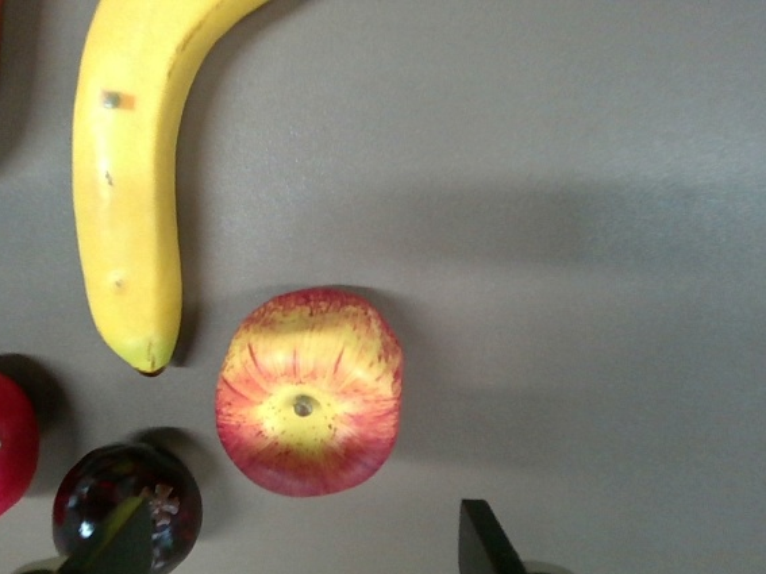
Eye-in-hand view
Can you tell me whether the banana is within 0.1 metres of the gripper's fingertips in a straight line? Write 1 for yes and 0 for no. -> 0
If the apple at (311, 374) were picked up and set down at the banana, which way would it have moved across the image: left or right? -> Left
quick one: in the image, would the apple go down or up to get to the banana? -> Up
